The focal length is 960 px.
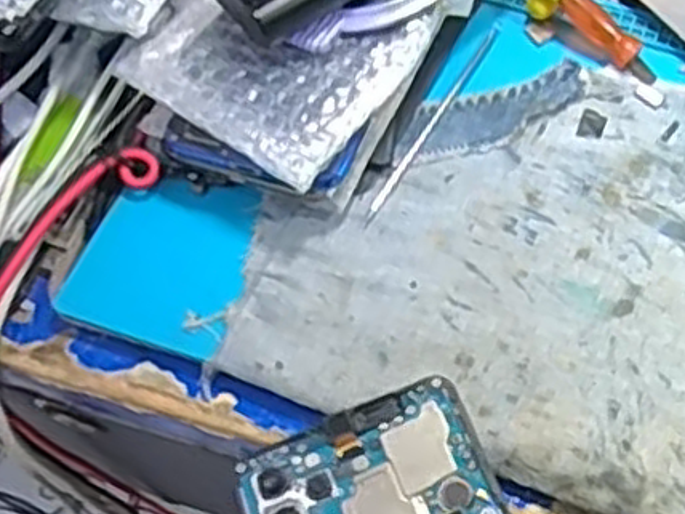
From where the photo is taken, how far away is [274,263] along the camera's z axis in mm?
389

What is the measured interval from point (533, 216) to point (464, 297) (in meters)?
0.04

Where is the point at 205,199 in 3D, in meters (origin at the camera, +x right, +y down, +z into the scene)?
(-0.051, -0.023, 0.412)

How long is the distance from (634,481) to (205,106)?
0.21 meters

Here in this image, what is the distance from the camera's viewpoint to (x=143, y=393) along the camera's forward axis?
390mm

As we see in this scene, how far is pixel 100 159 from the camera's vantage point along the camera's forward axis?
0.41 m

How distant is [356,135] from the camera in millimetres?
378

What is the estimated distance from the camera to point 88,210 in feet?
1.38

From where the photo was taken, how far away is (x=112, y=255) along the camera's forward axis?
16.17 inches

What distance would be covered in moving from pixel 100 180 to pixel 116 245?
0.092ft

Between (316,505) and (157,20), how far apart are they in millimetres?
216

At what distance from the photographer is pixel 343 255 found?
387 millimetres

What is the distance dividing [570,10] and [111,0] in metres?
0.18

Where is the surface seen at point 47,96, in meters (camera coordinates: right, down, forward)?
(-0.117, -0.066, 0.445)

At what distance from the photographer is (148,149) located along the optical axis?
1.378ft

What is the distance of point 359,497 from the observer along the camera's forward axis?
285mm

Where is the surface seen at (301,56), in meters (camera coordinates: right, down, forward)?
(-0.013, -0.078, 0.393)
